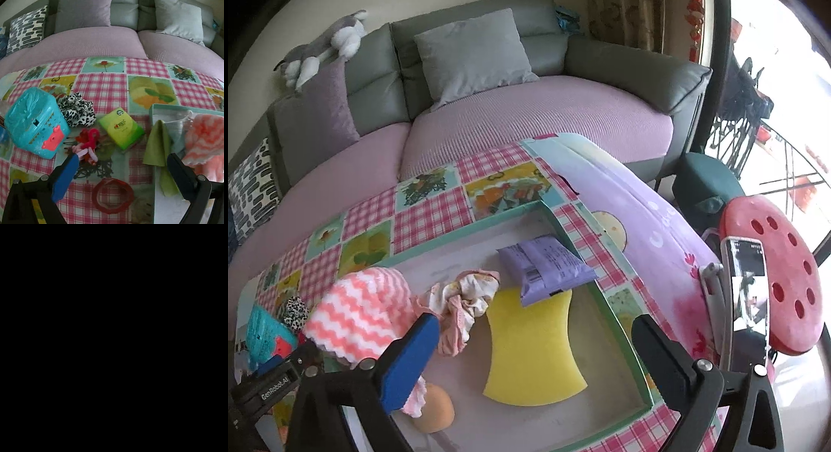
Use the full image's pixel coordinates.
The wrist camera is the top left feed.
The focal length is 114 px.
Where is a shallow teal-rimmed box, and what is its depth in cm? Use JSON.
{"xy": [193, 109], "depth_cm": 19.0}
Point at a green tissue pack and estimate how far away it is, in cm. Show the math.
Position in the image: (122, 129)
Edge pixels: (110, 137), (132, 118)
Apparent size = √((132 - 110)² + (137 - 118)²) = 29 px
Physical size ≈ 4.6 cm
Depth = focal length × physical size / apparent size = 114 × 4.6 / 29 = 18.1 cm
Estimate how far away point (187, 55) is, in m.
0.393
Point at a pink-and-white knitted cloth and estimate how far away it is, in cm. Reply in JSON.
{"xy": [213, 138], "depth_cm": 11.0}
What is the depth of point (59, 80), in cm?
25.2
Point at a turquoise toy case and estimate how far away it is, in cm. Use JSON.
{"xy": [36, 121], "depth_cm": 10.1}
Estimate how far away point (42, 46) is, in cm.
41.5
